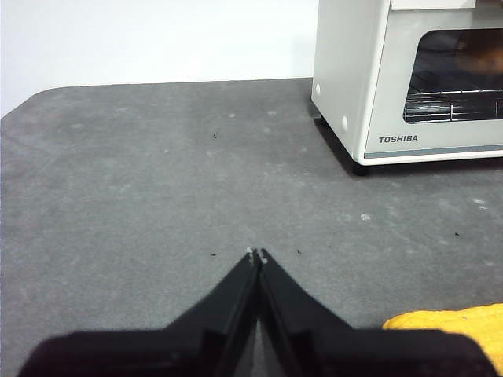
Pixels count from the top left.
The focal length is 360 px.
**Question:** The yellow corn cob at pixel 479,322 left of the gripper? Return a boolean.
**Answer:** False

**Question:** How much more forward travel do the fingers need to be level with the yellow corn cob at pixel 479,322? Tell me briefly.
**Answer:** 2.4 in ahead.

**Question:** Vertical offset of the yellow corn cob at pixel 479,322 w.r.t. gripper axis, end-effector frame. Tell me briefly.
**Answer:** Roughly 2.9 in down.

